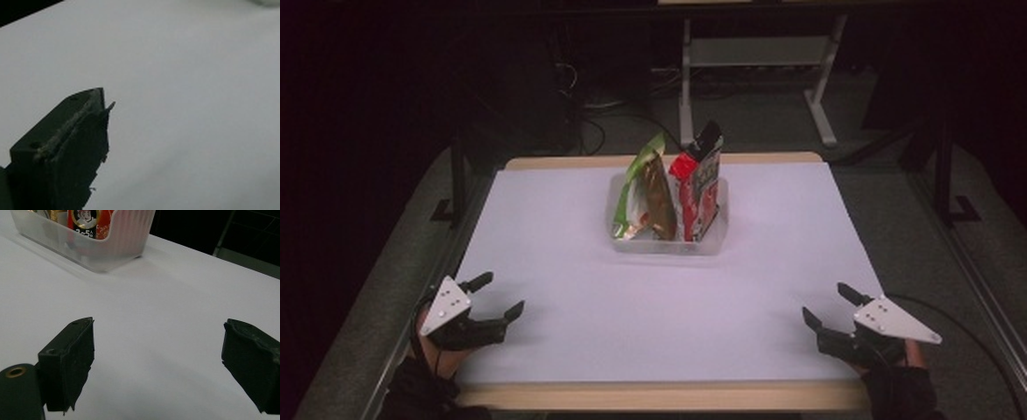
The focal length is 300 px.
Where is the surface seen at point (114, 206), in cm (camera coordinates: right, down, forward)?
(-1.3, 5.6, 17.7)

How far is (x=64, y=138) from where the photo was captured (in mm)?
77

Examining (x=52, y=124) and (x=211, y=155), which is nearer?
(x=52, y=124)

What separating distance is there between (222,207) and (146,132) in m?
0.074

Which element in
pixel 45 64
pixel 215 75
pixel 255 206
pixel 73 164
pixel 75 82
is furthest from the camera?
pixel 45 64

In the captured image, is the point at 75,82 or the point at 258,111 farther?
the point at 75,82

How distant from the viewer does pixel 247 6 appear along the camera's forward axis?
0.285 m

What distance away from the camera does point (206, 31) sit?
0.275m

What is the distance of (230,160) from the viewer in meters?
0.172

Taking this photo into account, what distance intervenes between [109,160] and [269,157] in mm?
99

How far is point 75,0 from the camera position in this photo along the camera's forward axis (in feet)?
1.357

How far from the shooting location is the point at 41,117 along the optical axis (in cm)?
25.4

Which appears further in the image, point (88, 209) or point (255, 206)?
point (88, 209)

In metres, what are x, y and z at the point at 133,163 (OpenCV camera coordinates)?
(-0.003, 0.036, 0.194)

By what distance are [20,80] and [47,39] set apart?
0.067 metres

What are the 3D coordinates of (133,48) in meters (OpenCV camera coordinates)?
(-0.006, -0.054, 0.290)

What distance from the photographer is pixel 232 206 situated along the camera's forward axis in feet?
0.504

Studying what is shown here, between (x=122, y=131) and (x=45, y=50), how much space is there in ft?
0.534

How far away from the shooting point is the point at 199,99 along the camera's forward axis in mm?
214

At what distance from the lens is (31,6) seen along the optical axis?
1.463 m

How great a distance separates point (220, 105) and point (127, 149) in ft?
0.228

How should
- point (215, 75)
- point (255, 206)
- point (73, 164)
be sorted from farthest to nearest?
point (215, 75) > point (255, 206) > point (73, 164)

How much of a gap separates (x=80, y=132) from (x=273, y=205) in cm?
11.2
